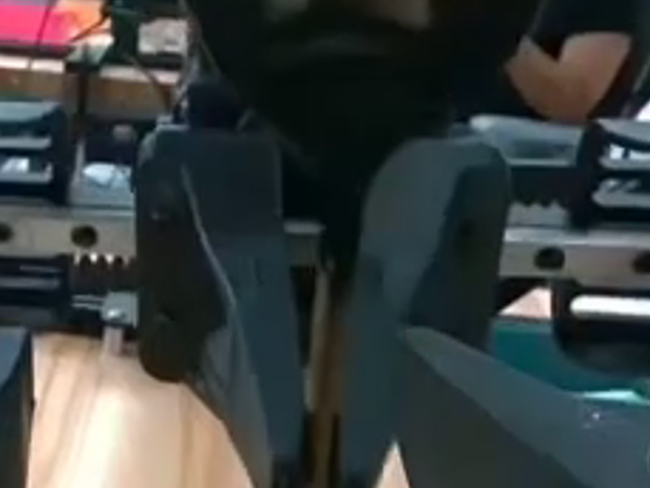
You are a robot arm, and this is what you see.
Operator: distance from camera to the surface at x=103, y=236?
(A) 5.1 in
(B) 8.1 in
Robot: (B)
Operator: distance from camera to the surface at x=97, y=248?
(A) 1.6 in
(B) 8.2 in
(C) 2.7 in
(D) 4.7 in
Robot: (B)
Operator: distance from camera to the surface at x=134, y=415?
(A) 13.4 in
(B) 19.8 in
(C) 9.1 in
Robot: (B)
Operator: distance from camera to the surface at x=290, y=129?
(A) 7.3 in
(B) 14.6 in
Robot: (A)
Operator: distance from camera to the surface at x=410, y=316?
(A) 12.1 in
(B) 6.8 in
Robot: (B)
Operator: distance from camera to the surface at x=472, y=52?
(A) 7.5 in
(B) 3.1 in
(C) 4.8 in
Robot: (A)
